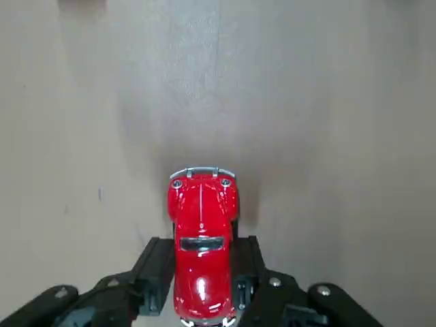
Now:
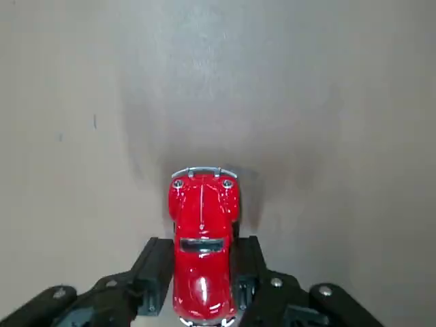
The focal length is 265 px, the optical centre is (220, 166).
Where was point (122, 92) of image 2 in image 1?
[125, 172]
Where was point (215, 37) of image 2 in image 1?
[214, 123]
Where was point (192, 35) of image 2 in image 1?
[192, 121]
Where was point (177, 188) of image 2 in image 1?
moved
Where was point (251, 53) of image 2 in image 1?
[247, 138]
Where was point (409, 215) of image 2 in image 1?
[394, 283]
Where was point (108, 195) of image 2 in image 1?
[111, 265]
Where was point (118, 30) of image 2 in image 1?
[122, 116]
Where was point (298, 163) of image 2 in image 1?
[291, 237]
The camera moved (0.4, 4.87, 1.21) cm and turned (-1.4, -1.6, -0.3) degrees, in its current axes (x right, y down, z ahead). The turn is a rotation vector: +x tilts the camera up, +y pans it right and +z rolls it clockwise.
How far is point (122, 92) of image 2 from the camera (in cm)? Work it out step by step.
In image 1: (125, 172)
Lens distortion: small
With the camera's turn undone = (125, 172) rotated by (1.4, 1.6, 0.3) degrees = (133, 165)
Parallax in y = 165 - 92 = 73 px
Pixels from centre = 165 - 166 = -1 px
Depth = (focal length * move down - pixels from centre * move ahead) / parallax = (265 * 4.87 - (-1) * 1.21) / 73 = (1290.55 - (-1.21)) / 73 = 1291.76 / 73 = 17.7 cm
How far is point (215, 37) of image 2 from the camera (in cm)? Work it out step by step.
In image 1: (214, 123)
Lens distortion: small
With the camera's turn undone = (214, 123) rotated by (1.4, 1.6, 0.3) degrees = (222, 116)
Parallax in y = 116 - 37 = 79 px
Pixels from centre = 116 - 166 = -50 px
Depth = (focal length * move down - pixels from centre * move ahead) / parallax = (265 * 4.87 - (-50) * 1.21) / 79 = (1290.55 - (-60.5)) / 79 = 1351.05 / 79 = 17.1 cm
